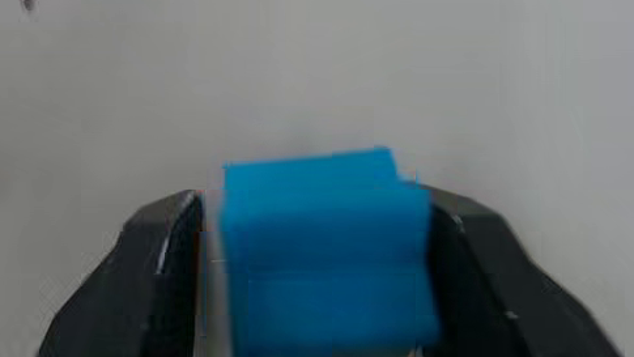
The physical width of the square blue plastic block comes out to 3.2 centimetres.
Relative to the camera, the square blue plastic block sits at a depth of 8.1 centimetres.
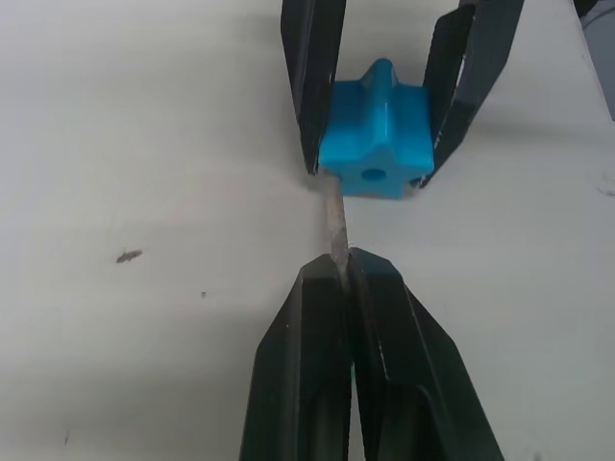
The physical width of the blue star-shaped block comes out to 2.8 centimetres.
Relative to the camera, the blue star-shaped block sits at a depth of 9.5 centimetres.
